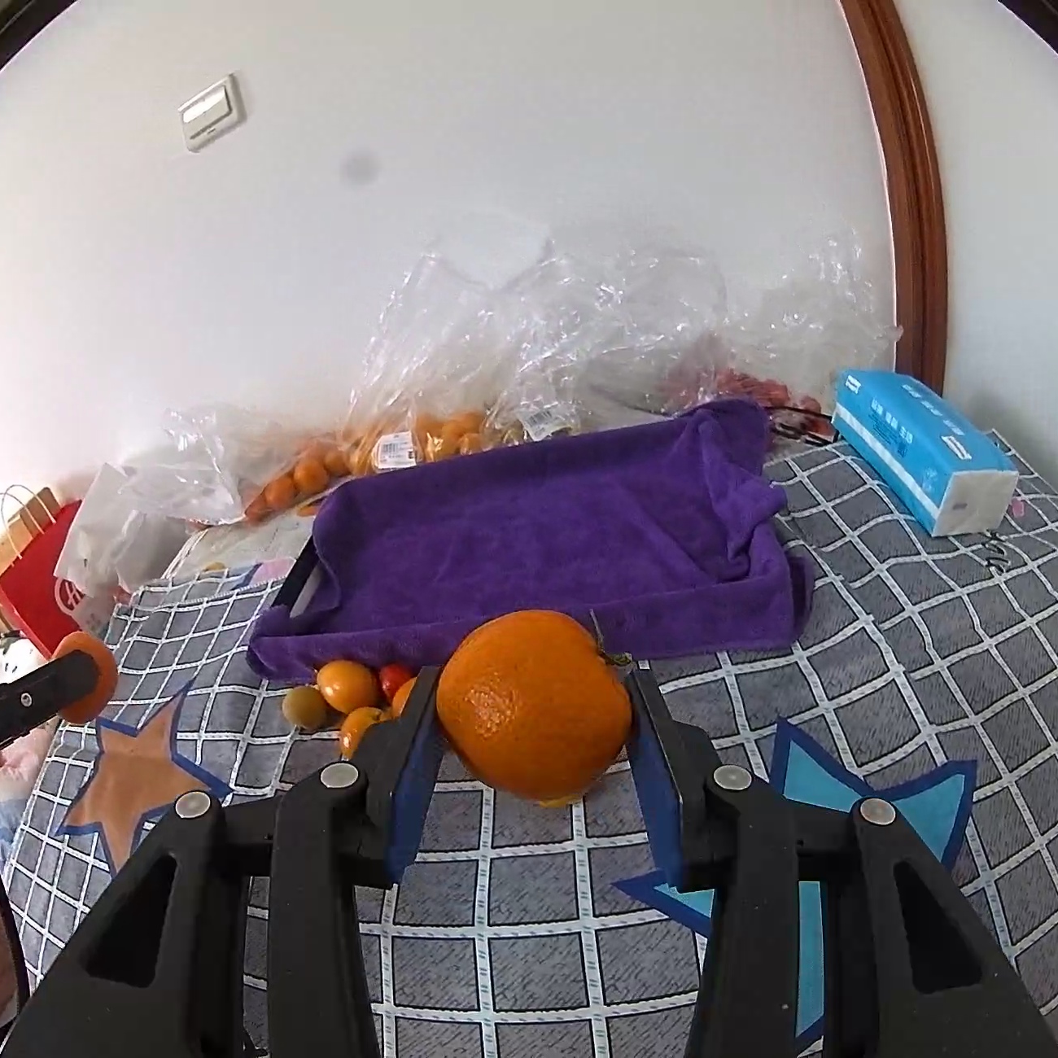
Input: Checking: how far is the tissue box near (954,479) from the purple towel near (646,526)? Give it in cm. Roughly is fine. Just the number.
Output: 22
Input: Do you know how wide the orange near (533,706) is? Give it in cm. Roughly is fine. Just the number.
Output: 4
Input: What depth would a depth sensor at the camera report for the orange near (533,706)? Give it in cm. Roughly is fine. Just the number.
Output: 9
